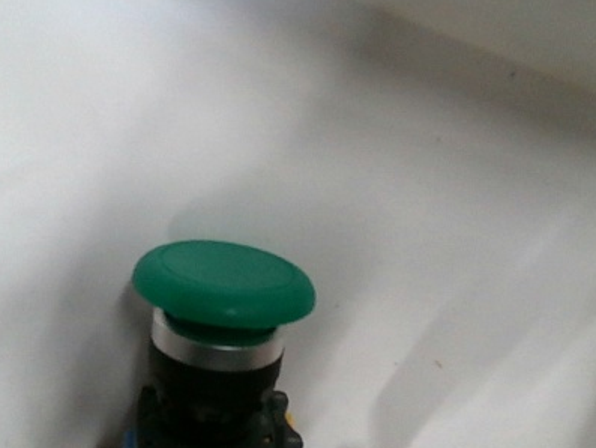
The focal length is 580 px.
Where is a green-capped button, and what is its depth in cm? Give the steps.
Position in the image: (219, 284)
Endpoints: (134, 273), (314, 296)
Size in pixels = √((314 - 134)² + (296 - 273)²) = 181 px
Actual size ≈ 3.8 cm
Distance from the camera = focal length · actual size / size in pixels = 580 · 3.8 / 181 = 12.2 cm
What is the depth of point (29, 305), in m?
0.140
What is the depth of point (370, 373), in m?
0.163
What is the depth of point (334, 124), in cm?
14.1
